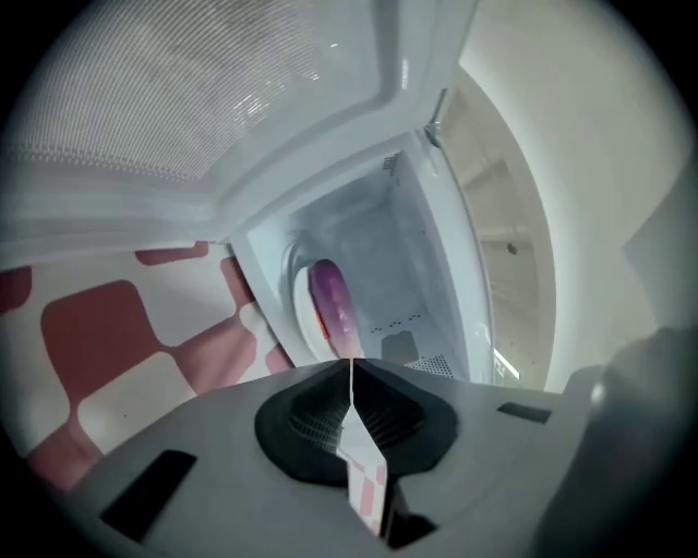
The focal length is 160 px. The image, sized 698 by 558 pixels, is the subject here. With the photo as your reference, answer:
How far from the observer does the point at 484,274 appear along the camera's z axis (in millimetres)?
129

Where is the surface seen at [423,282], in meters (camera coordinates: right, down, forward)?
(0.172, 0.013, 0.362)

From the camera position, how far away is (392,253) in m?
0.38

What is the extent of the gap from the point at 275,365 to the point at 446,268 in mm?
218

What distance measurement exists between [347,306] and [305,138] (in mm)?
179

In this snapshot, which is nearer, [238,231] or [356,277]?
[238,231]

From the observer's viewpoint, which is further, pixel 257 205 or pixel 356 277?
pixel 356 277

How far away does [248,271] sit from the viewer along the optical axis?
165mm

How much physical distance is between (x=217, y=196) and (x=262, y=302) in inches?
4.56

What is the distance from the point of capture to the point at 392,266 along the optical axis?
0.39 metres

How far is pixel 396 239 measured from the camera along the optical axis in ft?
1.22

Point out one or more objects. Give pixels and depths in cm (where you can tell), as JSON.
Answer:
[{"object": "plate", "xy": [303, 319]}, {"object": "eggplant", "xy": [329, 300], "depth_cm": 20.1}]

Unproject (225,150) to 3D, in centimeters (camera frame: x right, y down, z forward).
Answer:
(-7.0, -7.2, 6.6)

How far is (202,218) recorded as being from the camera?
104 mm

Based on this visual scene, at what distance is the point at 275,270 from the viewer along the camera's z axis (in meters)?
0.18

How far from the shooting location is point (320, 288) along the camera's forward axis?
20.3 centimetres

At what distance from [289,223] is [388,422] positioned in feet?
0.82

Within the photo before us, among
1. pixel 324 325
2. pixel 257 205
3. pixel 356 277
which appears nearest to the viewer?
pixel 257 205
